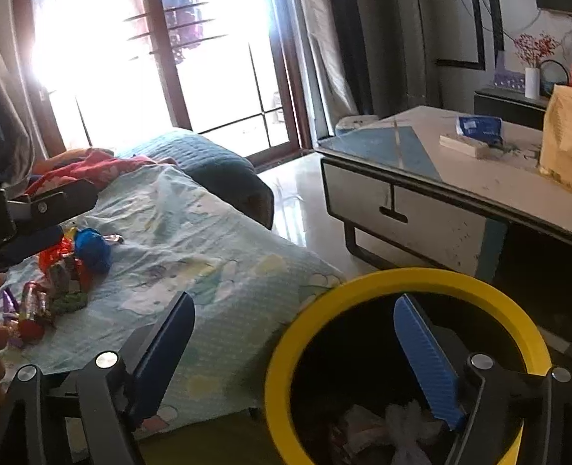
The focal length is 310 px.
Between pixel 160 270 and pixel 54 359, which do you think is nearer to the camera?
pixel 54 359

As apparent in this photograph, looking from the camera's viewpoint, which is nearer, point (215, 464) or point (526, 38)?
point (215, 464)

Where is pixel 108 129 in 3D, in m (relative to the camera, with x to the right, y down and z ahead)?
(-1.073, -0.602, 1.549)

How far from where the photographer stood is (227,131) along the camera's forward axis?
6.541ft

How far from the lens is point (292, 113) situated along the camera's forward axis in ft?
6.954

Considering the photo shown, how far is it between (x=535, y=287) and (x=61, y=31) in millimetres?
2341

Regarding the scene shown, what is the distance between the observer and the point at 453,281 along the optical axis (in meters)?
0.307

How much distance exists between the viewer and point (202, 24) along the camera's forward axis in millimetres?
1581

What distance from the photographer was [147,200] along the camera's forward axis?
0.520 meters

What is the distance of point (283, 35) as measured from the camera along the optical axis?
1799 millimetres

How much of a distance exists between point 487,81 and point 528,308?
192.2cm

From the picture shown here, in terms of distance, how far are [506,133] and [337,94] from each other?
50.00 inches

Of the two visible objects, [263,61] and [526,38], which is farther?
[263,61]

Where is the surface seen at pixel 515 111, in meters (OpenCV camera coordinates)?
(1.325, -0.688, 1.311)

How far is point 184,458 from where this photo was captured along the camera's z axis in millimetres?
223

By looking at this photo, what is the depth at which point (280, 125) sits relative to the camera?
217.9 cm

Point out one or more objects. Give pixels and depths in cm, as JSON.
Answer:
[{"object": "yellow-rimmed bin", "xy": [282, 396], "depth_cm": 24.5}]

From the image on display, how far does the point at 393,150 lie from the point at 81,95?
5.549 feet
